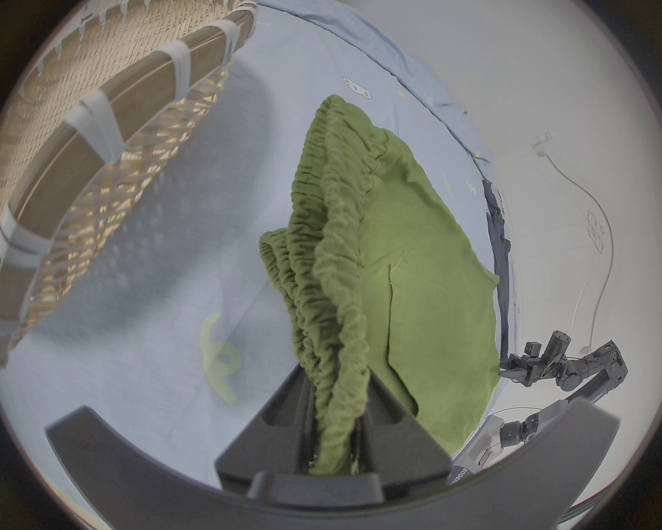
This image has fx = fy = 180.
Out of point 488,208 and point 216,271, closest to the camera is point 216,271.
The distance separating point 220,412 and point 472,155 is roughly 0.98m.
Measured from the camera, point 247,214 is 0.10m away.
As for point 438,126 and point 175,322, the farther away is point 438,126.
